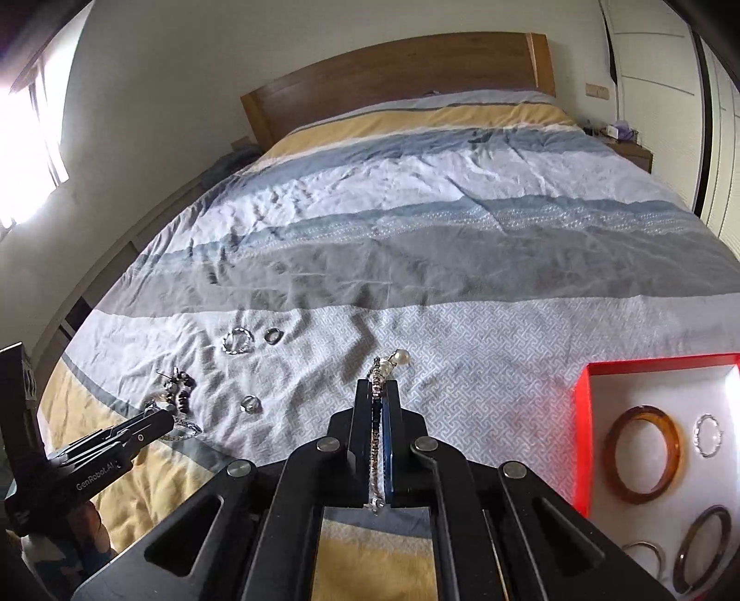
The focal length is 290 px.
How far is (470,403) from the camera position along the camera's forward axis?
0.646ft

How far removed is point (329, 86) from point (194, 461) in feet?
5.81

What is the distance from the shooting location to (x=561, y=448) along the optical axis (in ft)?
0.50

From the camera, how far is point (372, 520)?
155mm

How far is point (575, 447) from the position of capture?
148 millimetres

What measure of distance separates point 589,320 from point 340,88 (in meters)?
1.69

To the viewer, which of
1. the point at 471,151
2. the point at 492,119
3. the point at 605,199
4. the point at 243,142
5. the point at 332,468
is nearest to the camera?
the point at 332,468

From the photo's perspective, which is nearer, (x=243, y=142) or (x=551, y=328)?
(x=551, y=328)

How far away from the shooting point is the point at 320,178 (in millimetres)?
726

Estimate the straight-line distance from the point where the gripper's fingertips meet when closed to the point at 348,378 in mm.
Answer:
119

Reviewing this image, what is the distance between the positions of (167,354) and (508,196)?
58.3 centimetres

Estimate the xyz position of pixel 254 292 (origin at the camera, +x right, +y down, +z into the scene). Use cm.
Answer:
(-17.1, -3.1, 37.1)

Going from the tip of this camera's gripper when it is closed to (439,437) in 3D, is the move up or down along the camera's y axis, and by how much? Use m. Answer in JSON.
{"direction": "down", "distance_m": 0.050}

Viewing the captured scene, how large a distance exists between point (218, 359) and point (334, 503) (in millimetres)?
295

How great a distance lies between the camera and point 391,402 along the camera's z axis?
10.2cm

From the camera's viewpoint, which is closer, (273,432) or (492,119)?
(273,432)

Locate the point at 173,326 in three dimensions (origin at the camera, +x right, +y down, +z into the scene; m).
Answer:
(-0.331, 0.019, 0.379)

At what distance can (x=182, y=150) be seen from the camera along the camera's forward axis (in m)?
1.35

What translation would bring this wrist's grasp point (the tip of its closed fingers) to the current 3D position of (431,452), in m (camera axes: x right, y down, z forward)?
(0.014, 0.003, -0.055)

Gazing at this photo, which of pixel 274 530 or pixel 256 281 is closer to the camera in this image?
pixel 274 530

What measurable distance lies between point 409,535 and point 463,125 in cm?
120.0

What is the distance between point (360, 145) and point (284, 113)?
94.6 cm

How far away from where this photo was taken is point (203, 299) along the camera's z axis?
41.1cm

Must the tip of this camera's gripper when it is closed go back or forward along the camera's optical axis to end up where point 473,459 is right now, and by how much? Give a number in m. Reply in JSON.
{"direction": "forward", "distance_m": 0.038}

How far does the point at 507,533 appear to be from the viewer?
0.05 meters

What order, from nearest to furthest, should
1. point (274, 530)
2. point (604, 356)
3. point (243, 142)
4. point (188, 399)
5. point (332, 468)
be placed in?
point (274, 530), point (332, 468), point (604, 356), point (188, 399), point (243, 142)

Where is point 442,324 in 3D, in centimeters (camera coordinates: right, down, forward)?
(6.0, 0.9, 25.7)
